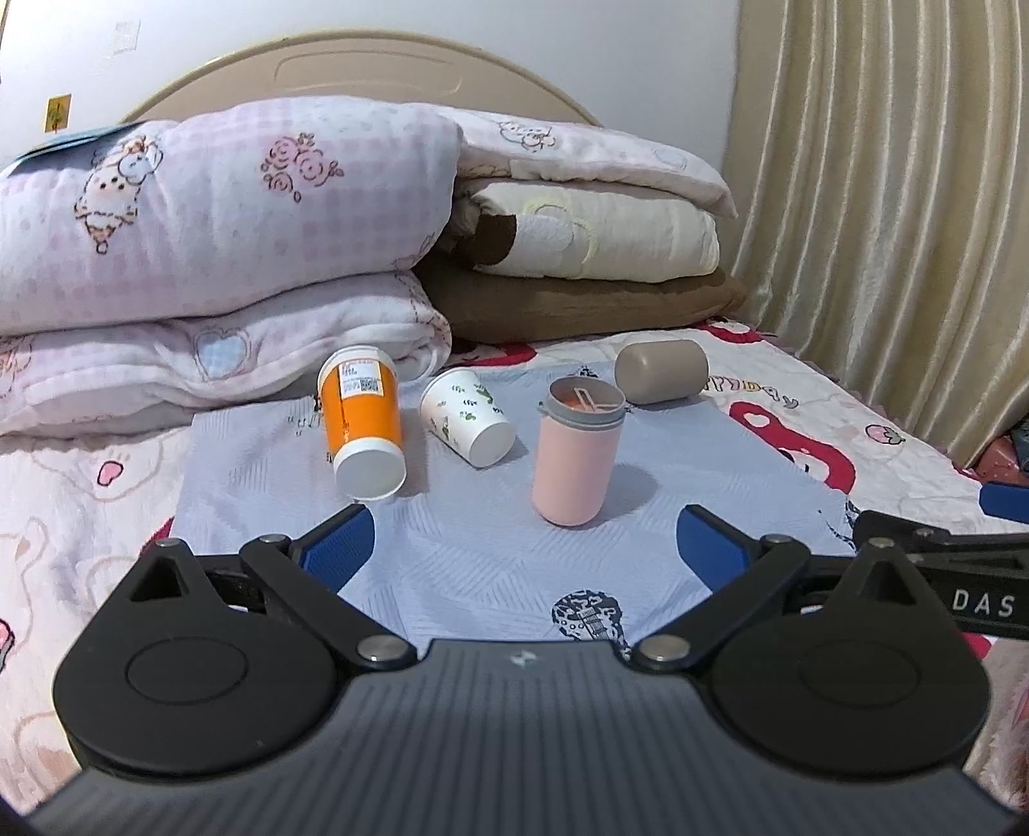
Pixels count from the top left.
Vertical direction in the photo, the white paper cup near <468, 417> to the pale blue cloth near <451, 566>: down.
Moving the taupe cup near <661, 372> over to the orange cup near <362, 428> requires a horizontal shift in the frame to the left.
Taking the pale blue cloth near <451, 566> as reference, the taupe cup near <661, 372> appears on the right side in the photo.
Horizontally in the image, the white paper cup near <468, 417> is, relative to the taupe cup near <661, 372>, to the left.
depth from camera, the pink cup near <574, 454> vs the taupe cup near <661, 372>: closer
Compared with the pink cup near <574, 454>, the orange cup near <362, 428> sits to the left in the photo.
